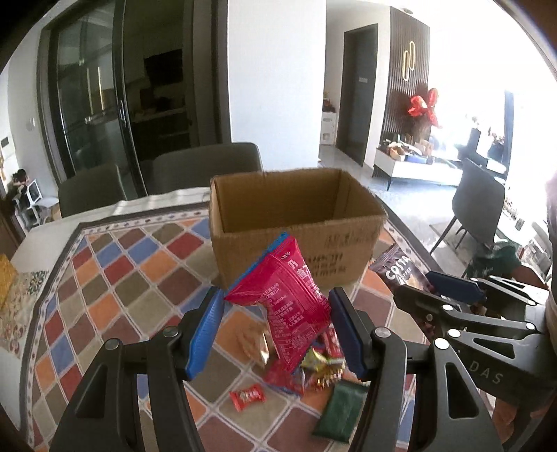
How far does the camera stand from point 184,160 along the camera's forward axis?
2.021ft

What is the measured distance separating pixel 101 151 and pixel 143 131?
4.149 ft

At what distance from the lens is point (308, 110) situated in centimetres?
120.3

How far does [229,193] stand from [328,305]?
0.920 ft

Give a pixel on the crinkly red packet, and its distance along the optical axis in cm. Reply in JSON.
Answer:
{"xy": [289, 306], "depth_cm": 11.2}

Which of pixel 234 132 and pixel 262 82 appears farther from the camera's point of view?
pixel 234 132

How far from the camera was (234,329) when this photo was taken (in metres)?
0.293

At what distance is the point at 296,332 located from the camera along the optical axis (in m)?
0.112

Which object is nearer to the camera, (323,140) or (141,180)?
(141,180)

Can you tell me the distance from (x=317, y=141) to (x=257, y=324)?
135.9 centimetres

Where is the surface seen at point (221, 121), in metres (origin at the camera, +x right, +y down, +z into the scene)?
(-0.330, -0.703, 1.143)

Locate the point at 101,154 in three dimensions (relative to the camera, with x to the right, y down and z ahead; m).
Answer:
(-1.335, -0.627, 1.144)

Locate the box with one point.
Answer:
[296,222]

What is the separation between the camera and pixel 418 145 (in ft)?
6.620

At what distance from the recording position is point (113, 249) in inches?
16.30

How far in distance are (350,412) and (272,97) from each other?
55.77 inches

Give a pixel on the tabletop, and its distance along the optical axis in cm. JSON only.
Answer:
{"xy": [104, 277], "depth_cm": 34.6}

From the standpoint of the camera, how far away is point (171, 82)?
5.850ft

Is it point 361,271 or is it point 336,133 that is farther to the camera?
point 336,133

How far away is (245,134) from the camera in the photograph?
1235 millimetres
